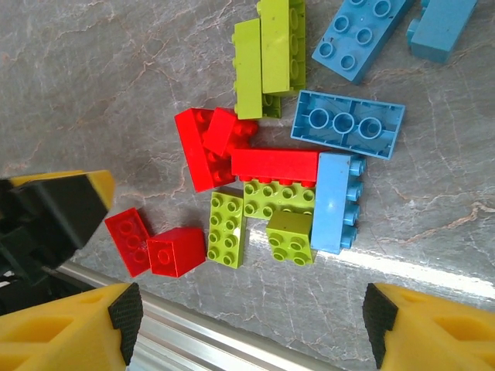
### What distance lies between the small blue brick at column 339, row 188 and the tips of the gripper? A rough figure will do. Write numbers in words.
Eleven centimetres

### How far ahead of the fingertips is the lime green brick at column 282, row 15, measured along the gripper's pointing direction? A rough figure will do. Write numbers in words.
Fourteen centimetres

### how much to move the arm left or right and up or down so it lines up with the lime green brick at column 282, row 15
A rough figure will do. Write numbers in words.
Right: two centimetres and up: eight centimetres

